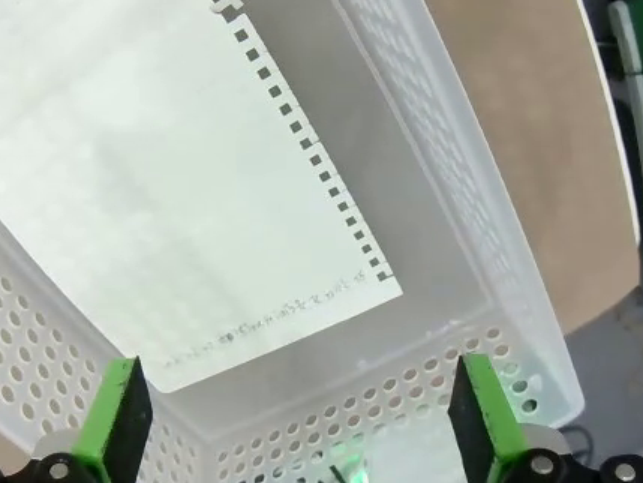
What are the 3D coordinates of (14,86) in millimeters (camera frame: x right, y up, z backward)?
(-121, 60, -184)

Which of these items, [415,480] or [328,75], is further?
[415,480]

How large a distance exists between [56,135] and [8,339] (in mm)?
91

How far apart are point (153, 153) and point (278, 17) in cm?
7.3

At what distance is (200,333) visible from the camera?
10.23 inches

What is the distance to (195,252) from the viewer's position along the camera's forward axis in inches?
9.25

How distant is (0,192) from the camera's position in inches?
8.17

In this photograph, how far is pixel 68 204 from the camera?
0.704 feet

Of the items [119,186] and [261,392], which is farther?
[261,392]

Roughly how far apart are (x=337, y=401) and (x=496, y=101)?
0.572ft

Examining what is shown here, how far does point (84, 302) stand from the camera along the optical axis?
243mm

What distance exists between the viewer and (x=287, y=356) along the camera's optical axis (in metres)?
0.28

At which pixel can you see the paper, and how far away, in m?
[138, 134], 0.203 m

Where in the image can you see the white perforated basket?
(462, 201)

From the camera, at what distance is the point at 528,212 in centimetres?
25.0

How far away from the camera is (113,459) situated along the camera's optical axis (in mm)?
98

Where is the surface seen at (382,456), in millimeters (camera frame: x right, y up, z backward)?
(30, -106, -252)

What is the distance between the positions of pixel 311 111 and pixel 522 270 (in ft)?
0.33
